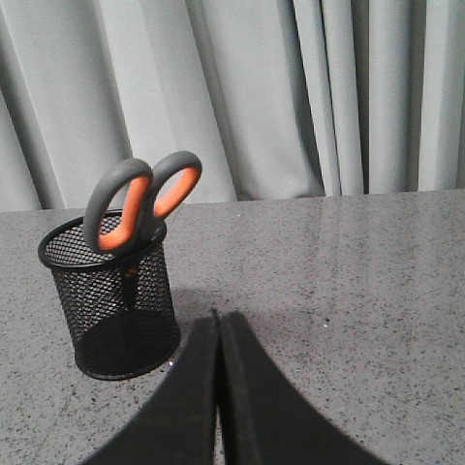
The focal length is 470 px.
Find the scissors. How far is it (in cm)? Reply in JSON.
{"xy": [144, 212], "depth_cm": 28.1}
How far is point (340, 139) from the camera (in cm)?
57.0
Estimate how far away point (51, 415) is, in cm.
31.5
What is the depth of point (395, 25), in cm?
51.6
